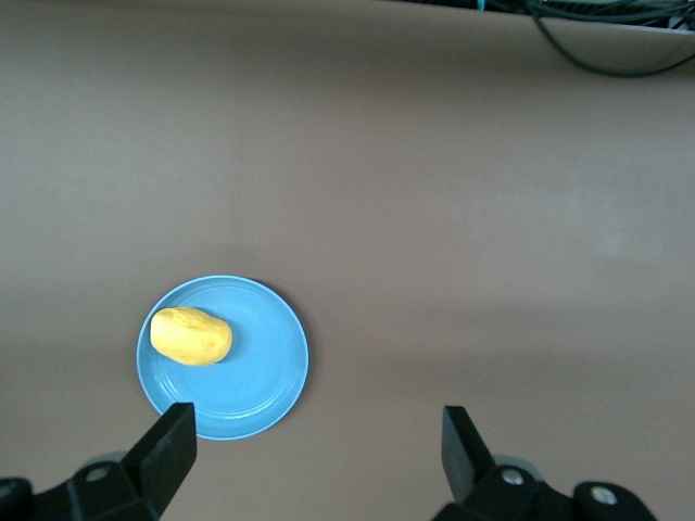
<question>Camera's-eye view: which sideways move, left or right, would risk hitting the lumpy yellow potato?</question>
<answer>left</answer>
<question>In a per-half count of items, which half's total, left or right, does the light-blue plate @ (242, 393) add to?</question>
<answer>left</answer>
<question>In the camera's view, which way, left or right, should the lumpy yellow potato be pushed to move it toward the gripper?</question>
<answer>right</answer>
